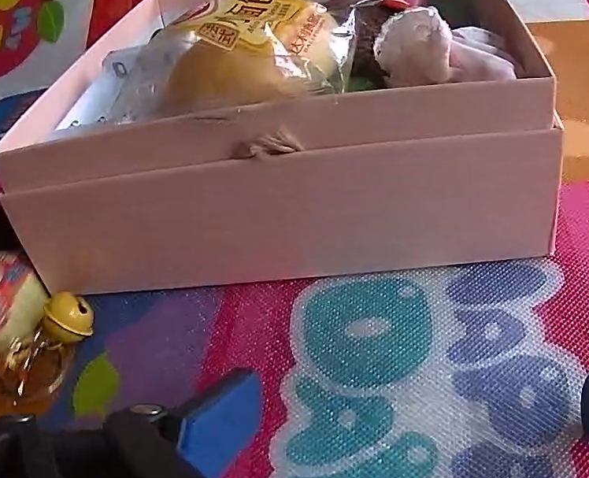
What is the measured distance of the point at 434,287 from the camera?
194mm

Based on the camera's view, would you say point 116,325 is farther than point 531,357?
Yes

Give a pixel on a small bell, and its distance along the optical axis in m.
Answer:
[68, 316], 0.207 m

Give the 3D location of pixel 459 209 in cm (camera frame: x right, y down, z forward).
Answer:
(5.3, -0.9, 18.5)

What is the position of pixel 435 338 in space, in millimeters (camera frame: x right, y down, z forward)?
(43, 31, 177)

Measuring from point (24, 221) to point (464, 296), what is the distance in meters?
0.160

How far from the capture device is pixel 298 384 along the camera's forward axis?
17.6cm

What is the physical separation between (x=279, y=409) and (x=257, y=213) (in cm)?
6.3

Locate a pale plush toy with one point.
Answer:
(419, 42)

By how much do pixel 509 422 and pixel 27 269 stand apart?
0.180 m

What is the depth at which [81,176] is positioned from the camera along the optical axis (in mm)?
191

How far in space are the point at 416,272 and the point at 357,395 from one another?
0.174ft

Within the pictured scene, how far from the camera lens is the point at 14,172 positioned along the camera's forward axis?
19.2 centimetres

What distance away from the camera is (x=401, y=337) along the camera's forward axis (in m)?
0.180

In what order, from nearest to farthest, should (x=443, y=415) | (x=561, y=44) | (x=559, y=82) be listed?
(x=443, y=415), (x=559, y=82), (x=561, y=44)

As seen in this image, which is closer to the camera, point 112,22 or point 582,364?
point 582,364

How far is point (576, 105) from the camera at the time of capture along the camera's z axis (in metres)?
0.267

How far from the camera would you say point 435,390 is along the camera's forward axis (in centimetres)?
16.2

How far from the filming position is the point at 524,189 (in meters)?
0.177
